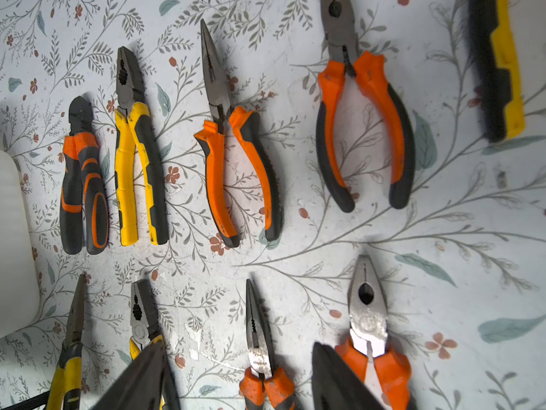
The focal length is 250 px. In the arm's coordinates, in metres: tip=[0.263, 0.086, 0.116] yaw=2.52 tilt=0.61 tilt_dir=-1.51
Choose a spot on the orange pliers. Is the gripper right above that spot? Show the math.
Orange pliers: pixel (363, 67)
Where the gripper would land: (299, 284)
Gap right in the image ≈ 0.042 m
Gap up in the image ≈ 0.135 m
Image right, in the arm's axes = (cos(yaw), sin(yaw)) = (cos(2.52), sin(2.52)) = (-0.813, 0.582)
Image up, in the arm's axes = (-sin(yaw), cos(yaw)) = (-0.582, -0.813)
Move = gap right · image right + gap up · image up = 0.042 · (-0.813, 0.582) + 0.135 · (-0.582, -0.813) = (-0.113, -0.085) m
New position = tip + move = (0.263, 0.086) + (-0.113, -0.085) = (0.150, 0.001) m
Length of the move = √((-0.113)² + (-0.085)²) = 0.141 m
Lined up (within 0.02 m)? 0.141 ≥ 0.02, so no
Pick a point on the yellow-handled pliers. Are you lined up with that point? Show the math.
Yellow-handled pliers: pixel (131, 111)
Where the gripper would land: (299, 284)
Gap right in the image ≈ -0.150 m
Gap up in the image ≈ 0.137 m
Image right, in the arm's axes = (cos(yaw), sin(yaw)) = (cos(2.52), sin(2.52)) = (-0.813, 0.582)
Image up, in the arm's axes = (-sin(yaw), cos(yaw)) = (-0.582, -0.813)
Move = gap right · image right + gap up · image up = -0.150 · (-0.813, 0.582) + 0.137 · (-0.582, -0.813) = (0.042, -0.199) m
New position = tip + move = (0.263, 0.086) + (0.042, -0.199) = (0.305, -0.113) m
Length of the move = √(0.042² + (-0.199)²) = 0.203 m
Lined up (within 0.02 m)? 0.203 ≥ 0.02, so no
